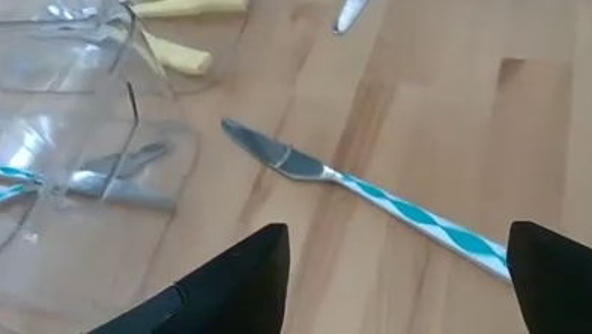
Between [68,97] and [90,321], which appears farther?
[68,97]

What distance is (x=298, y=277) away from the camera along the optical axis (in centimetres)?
27.7

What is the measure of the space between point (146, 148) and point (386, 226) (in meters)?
0.19

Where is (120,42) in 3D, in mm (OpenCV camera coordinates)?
(-151, -109, 444)

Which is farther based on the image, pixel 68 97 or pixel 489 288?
pixel 68 97

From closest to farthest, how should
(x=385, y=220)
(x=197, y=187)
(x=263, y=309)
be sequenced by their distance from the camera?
1. (x=263, y=309)
2. (x=385, y=220)
3. (x=197, y=187)

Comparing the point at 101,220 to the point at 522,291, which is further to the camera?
the point at 101,220

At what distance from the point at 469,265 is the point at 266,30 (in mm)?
250

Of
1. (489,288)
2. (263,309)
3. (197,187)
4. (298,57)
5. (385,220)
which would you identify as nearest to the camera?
(263,309)

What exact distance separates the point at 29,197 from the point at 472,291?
1.007 ft

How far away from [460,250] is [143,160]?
22.7cm

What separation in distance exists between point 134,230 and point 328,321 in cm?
14.3

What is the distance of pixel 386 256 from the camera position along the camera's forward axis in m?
0.27

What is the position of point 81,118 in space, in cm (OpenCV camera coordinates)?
(-16.6, -3.8, 40.1)

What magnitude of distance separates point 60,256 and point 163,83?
0.490ft

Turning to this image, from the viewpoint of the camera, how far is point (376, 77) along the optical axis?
13.53 inches

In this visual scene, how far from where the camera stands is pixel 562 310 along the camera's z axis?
7.9 cm

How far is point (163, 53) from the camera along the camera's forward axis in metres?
0.41

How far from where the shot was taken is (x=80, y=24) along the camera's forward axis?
0.48 m

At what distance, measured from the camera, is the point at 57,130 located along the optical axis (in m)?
0.40

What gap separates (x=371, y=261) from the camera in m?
0.27

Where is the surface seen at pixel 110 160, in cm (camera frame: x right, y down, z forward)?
(-13.2, -0.5, 36.7)

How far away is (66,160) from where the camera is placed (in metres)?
0.38
